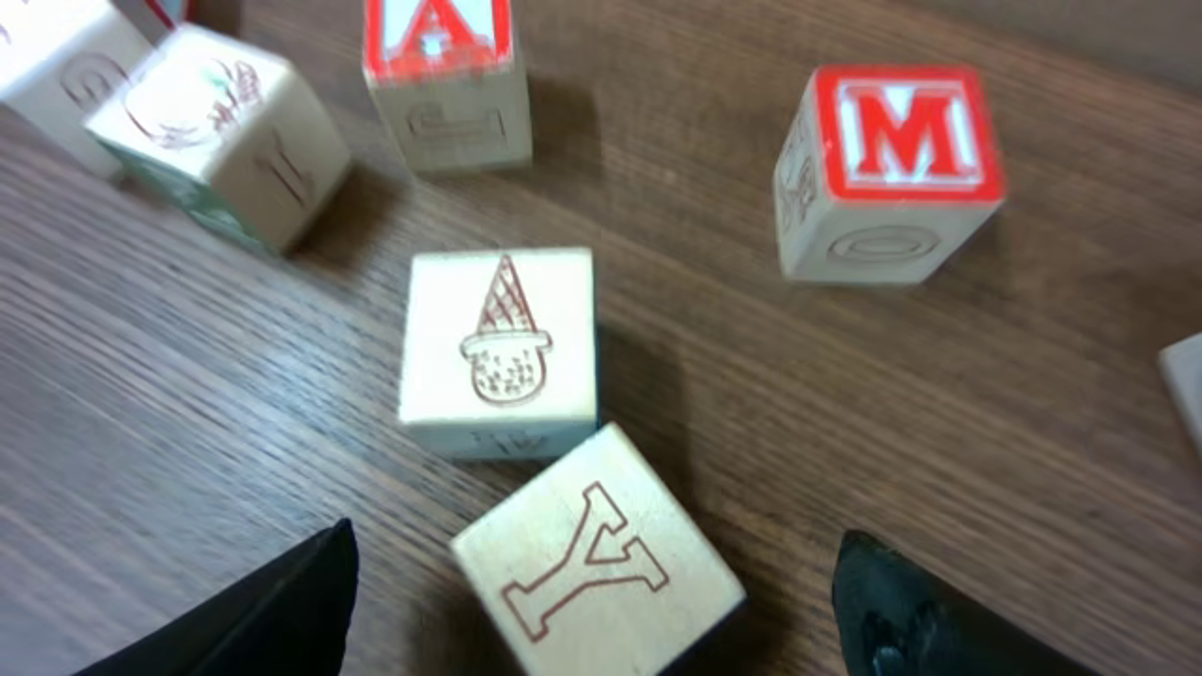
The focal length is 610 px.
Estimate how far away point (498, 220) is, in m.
0.147
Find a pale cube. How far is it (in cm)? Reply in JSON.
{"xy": [498, 359], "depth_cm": 10.1}
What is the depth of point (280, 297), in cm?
14.1
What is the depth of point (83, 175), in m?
0.156
